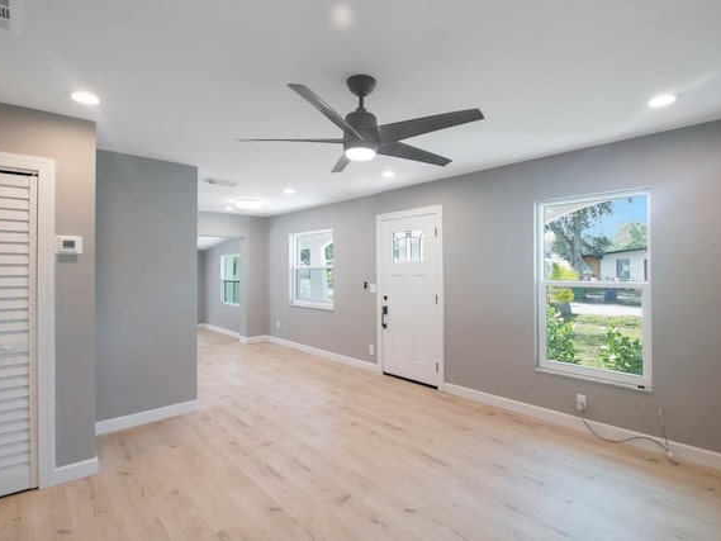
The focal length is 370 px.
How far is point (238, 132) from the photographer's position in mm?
2910

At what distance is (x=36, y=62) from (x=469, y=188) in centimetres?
359

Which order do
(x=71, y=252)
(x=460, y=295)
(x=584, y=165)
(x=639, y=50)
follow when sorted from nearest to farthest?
1. (x=639, y=50)
2. (x=71, y=252)
3. (x=584, y=165)
4. (x=460, y=295)

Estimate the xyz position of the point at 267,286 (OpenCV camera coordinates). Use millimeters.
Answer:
(-1777, 318, 7284)

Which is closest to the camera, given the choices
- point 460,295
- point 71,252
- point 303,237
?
point 71,252

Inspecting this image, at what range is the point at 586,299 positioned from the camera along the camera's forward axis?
3.33 meters

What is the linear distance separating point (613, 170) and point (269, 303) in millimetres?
5903

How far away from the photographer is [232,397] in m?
4.19

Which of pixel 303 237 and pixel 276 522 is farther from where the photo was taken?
pixel 303 237

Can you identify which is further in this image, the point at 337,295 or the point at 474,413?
the point at 337,295

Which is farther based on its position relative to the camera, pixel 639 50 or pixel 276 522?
pixel 276 522

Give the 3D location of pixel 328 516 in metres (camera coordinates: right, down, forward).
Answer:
(-0.18, 1.42, 2.16)

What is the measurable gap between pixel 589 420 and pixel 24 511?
4067 mm

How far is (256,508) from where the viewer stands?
2.25 metres

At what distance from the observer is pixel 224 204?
5981mm

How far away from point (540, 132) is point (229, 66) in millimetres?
2268

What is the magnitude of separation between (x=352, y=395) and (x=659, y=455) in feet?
9.07

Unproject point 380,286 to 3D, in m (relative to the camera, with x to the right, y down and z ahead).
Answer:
(0.29, 0.23, 5.11)

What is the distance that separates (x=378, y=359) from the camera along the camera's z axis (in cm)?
514

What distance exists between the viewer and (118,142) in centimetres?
315

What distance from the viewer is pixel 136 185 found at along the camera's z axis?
351cm

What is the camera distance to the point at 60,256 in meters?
2.57

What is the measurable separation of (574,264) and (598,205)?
55 centimetres
